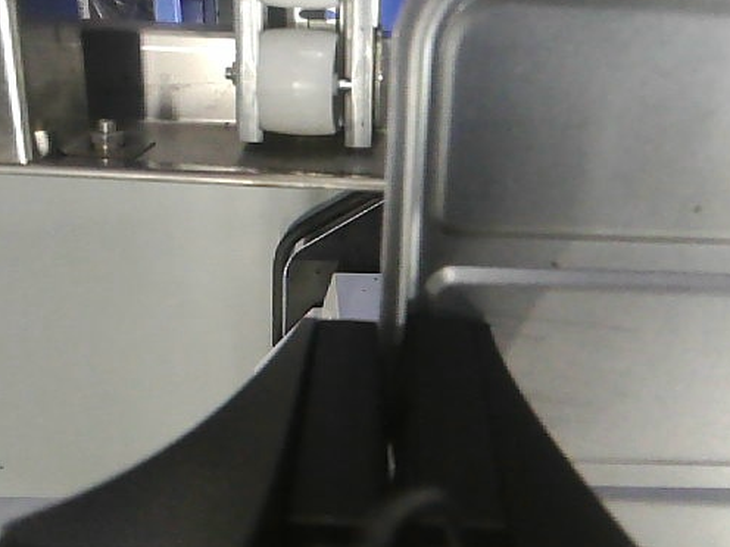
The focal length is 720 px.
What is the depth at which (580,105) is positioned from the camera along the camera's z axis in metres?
0.11

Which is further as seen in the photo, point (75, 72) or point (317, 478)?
point (75, 72)

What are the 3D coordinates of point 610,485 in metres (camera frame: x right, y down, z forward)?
(0.047, 0.041, 0.145)

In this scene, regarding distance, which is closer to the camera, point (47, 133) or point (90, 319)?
point (47, 133)

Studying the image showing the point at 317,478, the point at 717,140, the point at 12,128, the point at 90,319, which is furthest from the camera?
the point at 90,319

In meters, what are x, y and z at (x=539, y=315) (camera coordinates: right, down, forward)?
(0.031, 0.007, 0.128)

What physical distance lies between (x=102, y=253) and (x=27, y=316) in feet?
0.37

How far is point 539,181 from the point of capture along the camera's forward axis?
118 millimetres

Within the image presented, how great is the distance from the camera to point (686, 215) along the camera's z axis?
12.5 cm

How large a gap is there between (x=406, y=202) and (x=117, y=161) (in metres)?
0.15

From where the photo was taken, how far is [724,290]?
0.13 meters

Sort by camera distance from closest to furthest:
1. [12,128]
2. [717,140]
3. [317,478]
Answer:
1. [317,478]
2. [717,140]
3. [12,128]

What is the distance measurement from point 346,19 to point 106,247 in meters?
0.78

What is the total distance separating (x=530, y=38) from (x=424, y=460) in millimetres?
64

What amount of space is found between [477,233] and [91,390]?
35.49 inches

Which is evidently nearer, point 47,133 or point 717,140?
point 717,140

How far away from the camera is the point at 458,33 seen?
106mm

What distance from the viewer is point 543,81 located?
11.0cm

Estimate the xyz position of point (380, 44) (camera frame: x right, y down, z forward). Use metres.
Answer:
(0.005, -0.070, 0.219)

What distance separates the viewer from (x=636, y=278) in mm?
129

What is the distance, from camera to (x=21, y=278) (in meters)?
0.92

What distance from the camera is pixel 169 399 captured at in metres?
1.01

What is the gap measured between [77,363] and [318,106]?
76.6 cm
